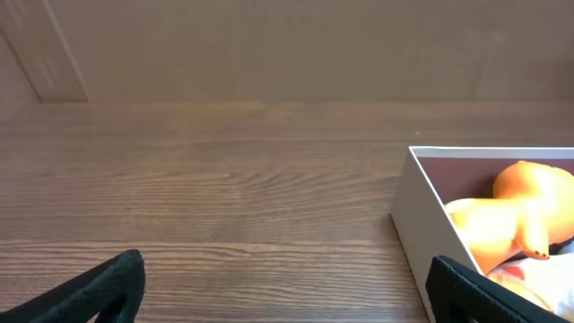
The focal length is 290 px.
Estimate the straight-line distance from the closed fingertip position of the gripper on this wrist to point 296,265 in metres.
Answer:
0.200

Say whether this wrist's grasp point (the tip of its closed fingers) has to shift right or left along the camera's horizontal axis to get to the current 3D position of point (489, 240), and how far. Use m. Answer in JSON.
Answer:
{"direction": "right", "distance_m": 0.154}

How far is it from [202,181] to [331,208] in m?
0.175

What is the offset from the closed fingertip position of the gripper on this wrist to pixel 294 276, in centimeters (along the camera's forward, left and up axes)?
(17.9, -0.6, -7.4)

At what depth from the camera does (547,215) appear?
0.742 feet

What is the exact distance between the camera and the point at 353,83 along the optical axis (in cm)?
58.9

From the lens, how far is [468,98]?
0.605 metres

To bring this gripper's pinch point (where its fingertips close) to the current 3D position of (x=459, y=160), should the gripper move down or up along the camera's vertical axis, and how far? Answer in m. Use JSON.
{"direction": "up", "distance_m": 0.036}

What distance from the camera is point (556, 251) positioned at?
0.261 metres

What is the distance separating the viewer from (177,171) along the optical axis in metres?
0.410

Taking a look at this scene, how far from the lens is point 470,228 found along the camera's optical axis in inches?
8.92

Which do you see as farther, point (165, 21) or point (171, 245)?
point (165, 21)

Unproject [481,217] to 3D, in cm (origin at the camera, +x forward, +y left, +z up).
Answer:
(23.0, -15.2, -4.4)

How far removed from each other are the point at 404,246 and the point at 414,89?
1.353 feet

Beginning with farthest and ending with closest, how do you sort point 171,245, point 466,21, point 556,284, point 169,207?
1. point 466,21
2. point 169,207
3. point 171,245
4. point 556,284

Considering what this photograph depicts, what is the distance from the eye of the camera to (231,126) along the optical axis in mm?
518

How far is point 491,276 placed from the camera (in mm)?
225

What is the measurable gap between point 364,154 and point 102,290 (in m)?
0.404

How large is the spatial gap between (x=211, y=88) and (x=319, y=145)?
27.6 cm

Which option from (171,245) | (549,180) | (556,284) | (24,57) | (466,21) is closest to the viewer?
(556,284)

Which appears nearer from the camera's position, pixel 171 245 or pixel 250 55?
pixel 171 245

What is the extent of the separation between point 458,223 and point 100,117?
60.6 cm

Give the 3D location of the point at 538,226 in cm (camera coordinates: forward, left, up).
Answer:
(21.4, -18.5, -4.7)

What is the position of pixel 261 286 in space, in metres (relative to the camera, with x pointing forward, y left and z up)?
(0.265, 0.026, -0.113)

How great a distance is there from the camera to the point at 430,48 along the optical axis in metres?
0.548

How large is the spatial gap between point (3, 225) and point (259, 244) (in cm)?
29.5
